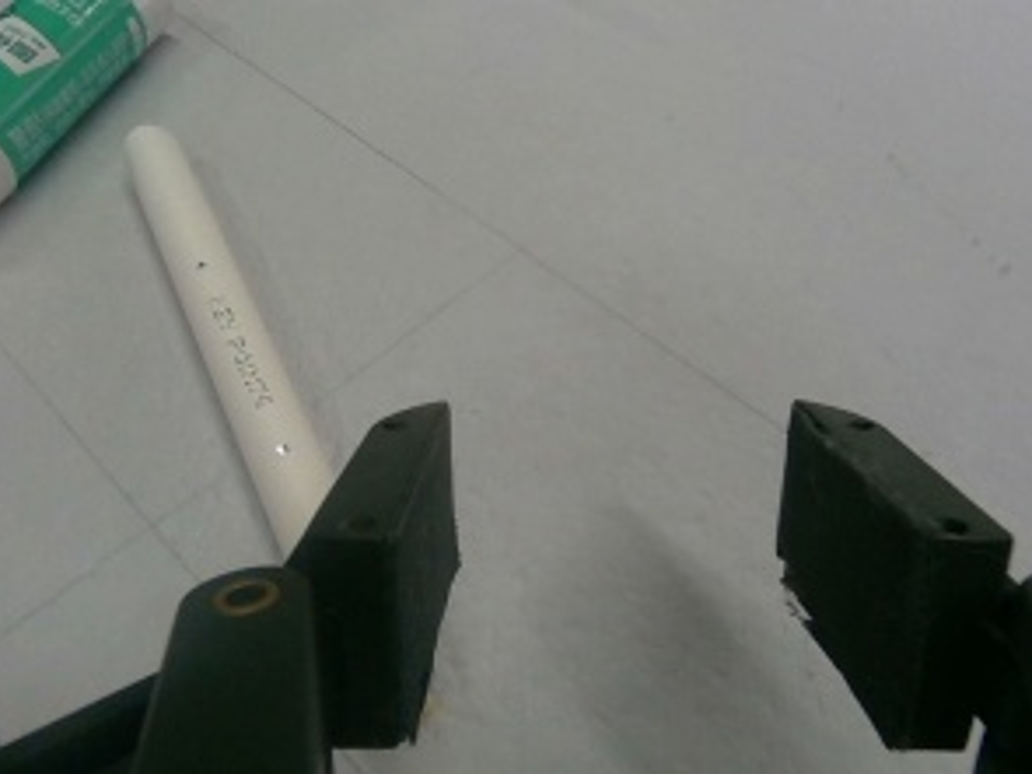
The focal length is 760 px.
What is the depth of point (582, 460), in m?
0.141
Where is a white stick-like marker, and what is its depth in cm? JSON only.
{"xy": [271, 429], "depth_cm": 12.9}
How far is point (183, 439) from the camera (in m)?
0.141
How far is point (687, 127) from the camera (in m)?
0.194
